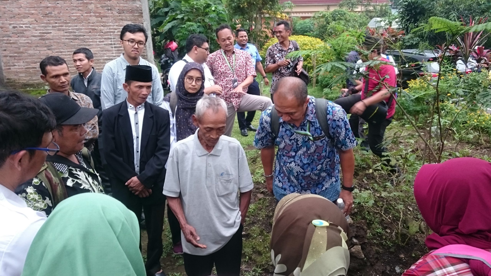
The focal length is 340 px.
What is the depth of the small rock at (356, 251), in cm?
310.5
